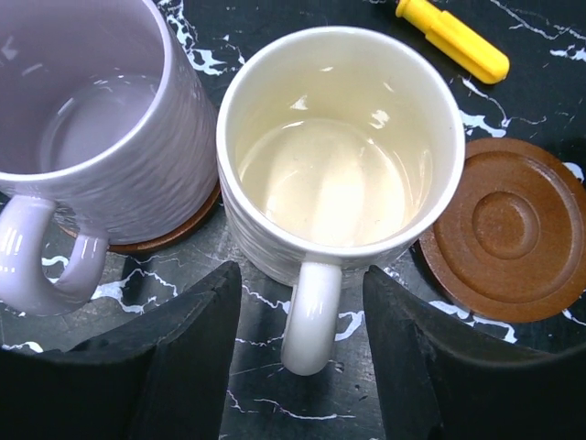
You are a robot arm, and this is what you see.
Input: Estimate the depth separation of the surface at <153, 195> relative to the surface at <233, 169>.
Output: 34 millimetres
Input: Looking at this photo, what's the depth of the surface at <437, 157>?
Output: 151 millimetres
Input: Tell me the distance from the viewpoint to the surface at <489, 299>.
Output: 215 millimetres
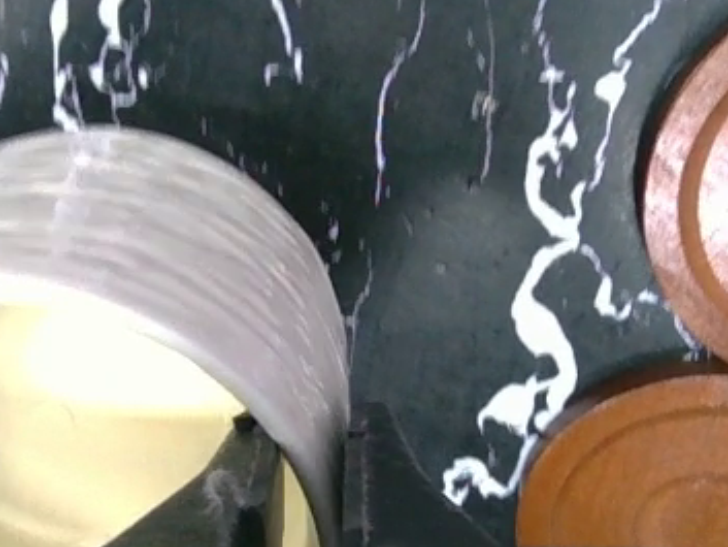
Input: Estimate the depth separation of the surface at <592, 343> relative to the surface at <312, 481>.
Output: 135 millimetres
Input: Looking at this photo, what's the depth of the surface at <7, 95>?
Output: 255 millimetres
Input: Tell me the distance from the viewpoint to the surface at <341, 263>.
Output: 258 millimetres
